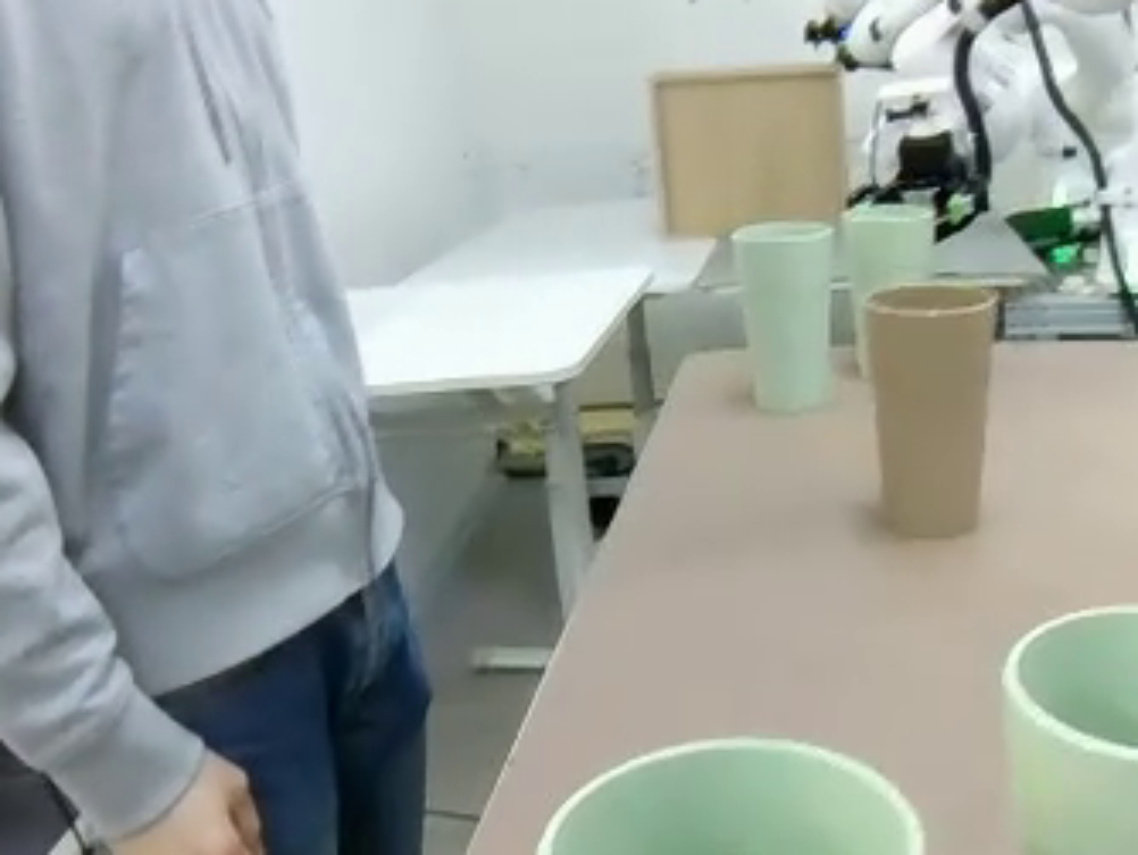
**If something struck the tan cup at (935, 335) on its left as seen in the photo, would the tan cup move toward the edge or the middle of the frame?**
The edge

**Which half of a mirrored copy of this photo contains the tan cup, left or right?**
Left

